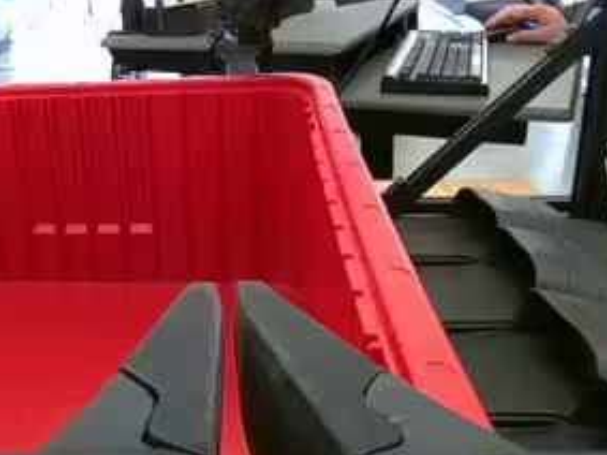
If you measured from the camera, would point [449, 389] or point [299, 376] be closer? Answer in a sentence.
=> For point [449, 389] versus point [299, 376], closer to the camera is point [299, 376].
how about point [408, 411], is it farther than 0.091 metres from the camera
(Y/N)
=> N.
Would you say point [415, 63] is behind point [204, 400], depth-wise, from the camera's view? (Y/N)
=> Y.
